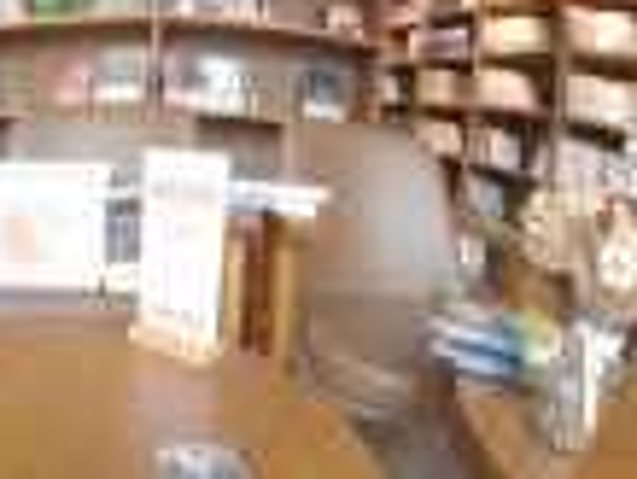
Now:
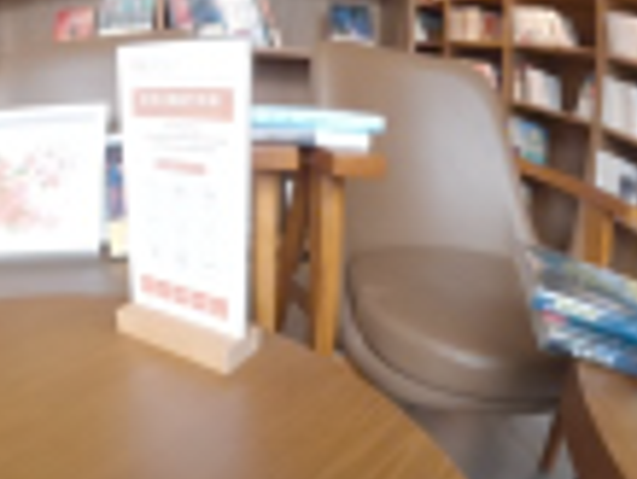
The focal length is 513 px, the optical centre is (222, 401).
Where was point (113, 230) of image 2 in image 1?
[112, 271]
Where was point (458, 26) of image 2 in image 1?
[429, 86]
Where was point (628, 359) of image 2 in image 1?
[503, 369]
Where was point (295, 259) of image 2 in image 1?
[257, 306]
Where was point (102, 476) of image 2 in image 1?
[127, 416]
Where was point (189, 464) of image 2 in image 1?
[180, 412]
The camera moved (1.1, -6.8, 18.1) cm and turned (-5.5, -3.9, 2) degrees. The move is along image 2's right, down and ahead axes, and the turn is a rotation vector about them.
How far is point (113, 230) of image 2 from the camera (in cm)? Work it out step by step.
In image 1: (112, 271)
Lens distortion: too large to triangulate
Estimated depth ≈ 80.8 cm
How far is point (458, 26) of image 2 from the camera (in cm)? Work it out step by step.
In image 1: (429, 86)
Lens distortion: too large to triangulate
Estimated depth ≈ 244.5 cm
